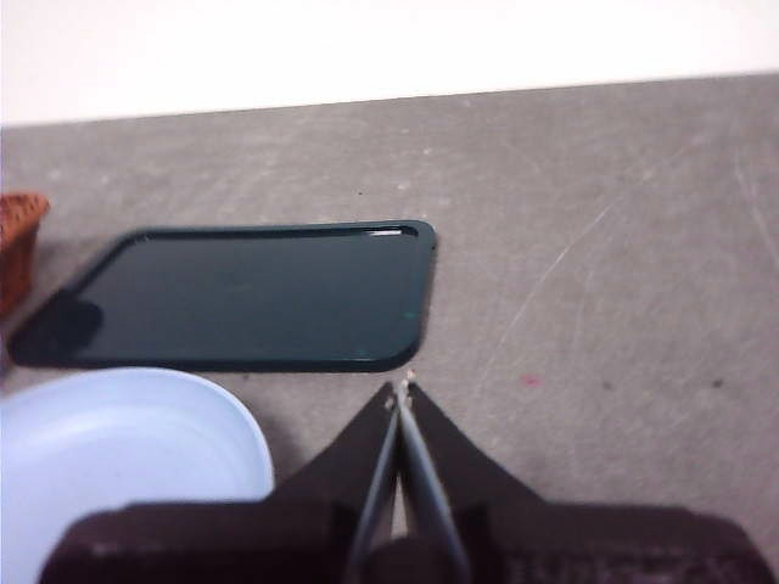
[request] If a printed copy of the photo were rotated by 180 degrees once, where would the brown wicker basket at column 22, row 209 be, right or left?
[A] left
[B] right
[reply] B
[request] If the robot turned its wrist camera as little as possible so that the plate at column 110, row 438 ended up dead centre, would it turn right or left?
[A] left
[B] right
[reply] A
